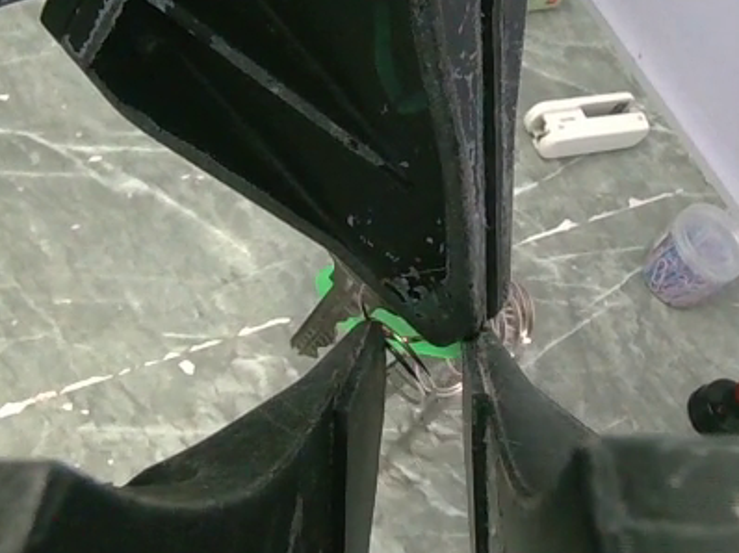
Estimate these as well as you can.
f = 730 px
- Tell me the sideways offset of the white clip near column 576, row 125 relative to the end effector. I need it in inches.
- Right: 3.8in
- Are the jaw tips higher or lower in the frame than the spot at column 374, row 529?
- Higher
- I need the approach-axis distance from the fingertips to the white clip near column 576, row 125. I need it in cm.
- 34.7cm
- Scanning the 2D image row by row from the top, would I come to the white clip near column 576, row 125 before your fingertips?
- Yes
